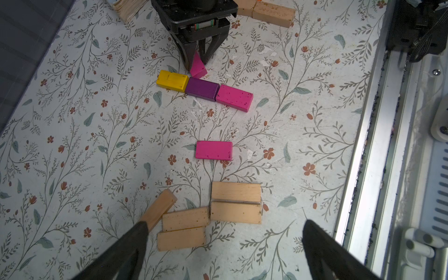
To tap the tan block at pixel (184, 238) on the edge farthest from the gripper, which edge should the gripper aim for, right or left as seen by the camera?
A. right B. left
B
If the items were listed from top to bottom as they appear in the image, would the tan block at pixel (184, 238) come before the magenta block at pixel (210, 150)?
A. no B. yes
A
